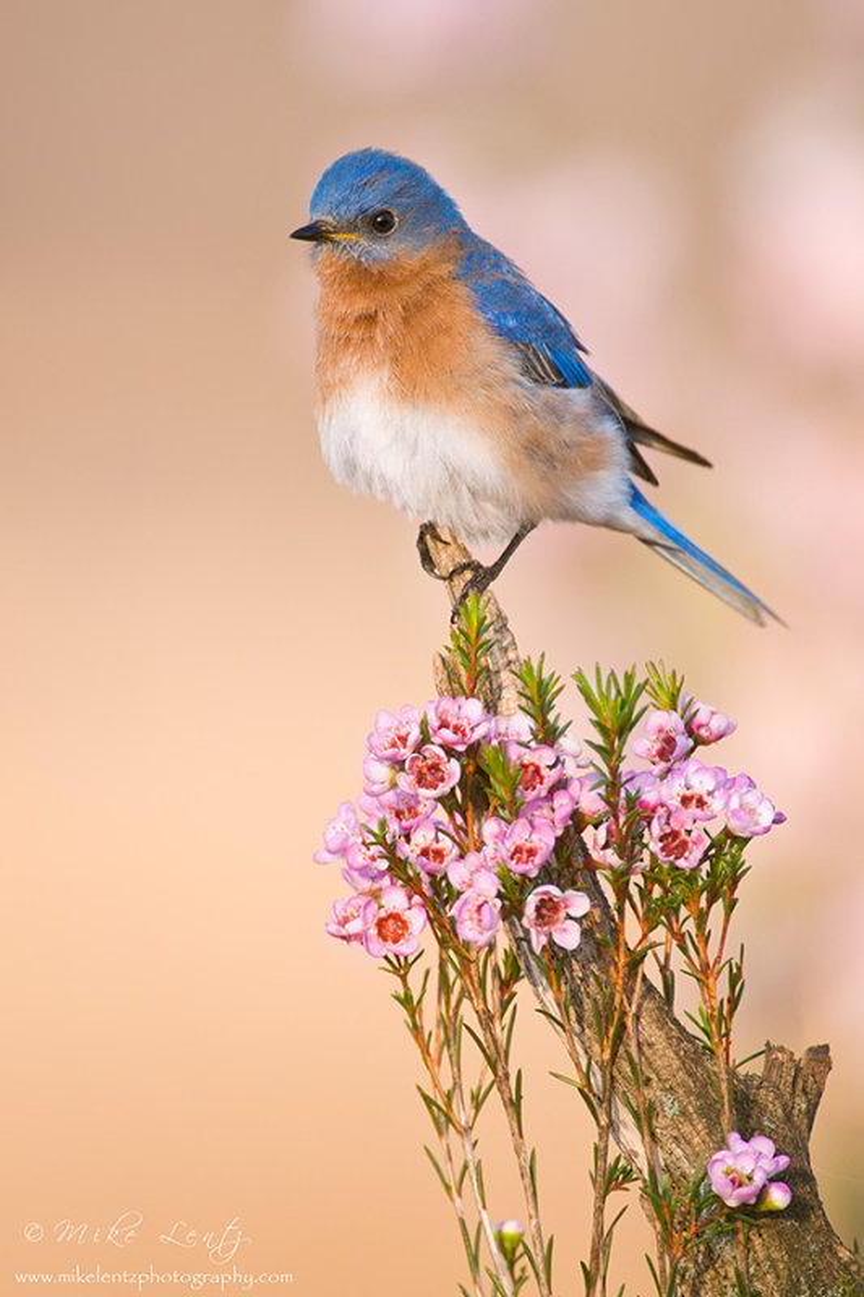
Prompt: pixel (574, 963) vs pixel (751, 918), which is further away
Response: pixel (751, 918)

Prompt: Could you estimate how far the bluebird is from the camera?
Response: 55.9 centimetres

Prompt: From where this photo was taken, how far away is pixel (837, 363)?
Response: 53.7 centimetres

Prompt: Is pixel (634, 483) less than 30 centimetres away from where the picture was taken?
Response: no

